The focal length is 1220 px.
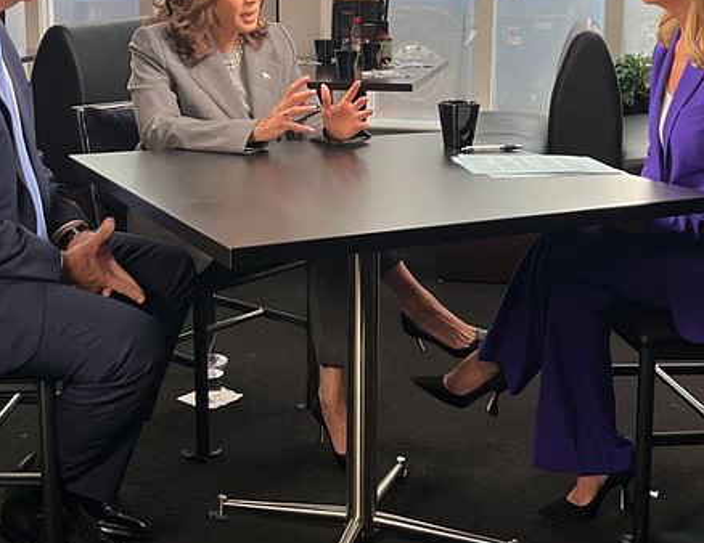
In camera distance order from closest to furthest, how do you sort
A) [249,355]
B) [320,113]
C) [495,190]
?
[495,190], [320,113], [249,355]

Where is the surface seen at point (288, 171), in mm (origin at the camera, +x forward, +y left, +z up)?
(2271, 119, 188)

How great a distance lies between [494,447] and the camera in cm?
290

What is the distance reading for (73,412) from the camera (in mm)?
2155

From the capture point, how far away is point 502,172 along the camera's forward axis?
2.22 meters

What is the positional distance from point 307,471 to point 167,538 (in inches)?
17.2

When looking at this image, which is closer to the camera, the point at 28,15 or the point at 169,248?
the point at 169,248

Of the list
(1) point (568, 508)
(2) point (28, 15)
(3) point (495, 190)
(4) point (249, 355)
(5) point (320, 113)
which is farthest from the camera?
(2) point (28, 15)

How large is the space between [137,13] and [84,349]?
3.83 meters

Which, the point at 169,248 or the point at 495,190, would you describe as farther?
the point at 169,248

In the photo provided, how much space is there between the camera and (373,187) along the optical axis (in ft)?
6.90

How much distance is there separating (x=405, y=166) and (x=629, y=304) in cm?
53

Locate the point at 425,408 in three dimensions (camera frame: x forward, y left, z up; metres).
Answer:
(3.15, -0.19, -0.35)

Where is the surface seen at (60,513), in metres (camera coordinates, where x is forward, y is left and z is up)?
(2.18, 0.52, -0.43)

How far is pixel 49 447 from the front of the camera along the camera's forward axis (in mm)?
2134

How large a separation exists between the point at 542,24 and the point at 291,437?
288cm

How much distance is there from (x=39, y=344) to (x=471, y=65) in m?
3.53

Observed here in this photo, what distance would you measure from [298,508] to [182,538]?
236mm

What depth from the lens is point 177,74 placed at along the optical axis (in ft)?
9.00

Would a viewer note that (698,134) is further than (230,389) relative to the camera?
No

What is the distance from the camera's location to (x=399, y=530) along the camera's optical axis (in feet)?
7.72

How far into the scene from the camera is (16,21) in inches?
227

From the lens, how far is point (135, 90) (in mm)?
2729
